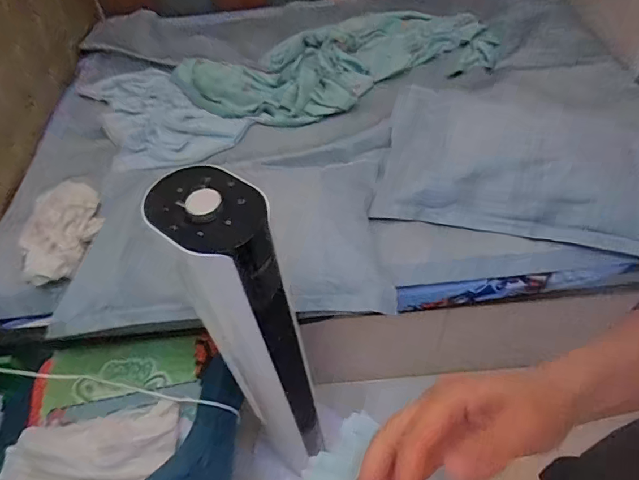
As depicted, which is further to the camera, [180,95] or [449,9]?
[449,9]

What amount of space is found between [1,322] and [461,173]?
118.4cm

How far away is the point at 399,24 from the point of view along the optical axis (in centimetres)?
176.9

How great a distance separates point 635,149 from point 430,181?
53.4 centimetres

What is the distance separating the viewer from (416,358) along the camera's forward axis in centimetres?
144.0

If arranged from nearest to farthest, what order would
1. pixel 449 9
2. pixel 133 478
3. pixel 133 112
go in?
1. pixel 133 478
2. pixel 133 112
3. pixel 449 9

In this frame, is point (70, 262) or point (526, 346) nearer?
point (70, 262)

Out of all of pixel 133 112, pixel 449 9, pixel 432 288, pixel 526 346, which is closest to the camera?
pixel 432 288

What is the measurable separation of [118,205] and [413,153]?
0.80 metres

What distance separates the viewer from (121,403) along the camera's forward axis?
1001 mm

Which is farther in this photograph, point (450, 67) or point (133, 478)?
point (450, 67)

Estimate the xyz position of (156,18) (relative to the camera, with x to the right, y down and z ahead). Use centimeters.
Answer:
(-77.3, -104.9, 212.9)

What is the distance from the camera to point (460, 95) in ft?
4.58

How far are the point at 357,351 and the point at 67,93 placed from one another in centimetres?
144.9

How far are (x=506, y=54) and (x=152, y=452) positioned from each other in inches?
65.21

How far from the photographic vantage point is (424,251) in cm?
108.6

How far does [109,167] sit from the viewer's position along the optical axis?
1.41 meters

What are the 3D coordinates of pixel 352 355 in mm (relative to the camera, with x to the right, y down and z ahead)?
(106, 369, 1429)

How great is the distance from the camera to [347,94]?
5.109 feet

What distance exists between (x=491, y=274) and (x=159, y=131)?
1.13 metres

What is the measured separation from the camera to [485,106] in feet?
4.83

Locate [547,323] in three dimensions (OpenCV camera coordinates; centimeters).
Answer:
(69.3, 25.4, 136.3)

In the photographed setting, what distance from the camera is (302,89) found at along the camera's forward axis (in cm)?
148.7
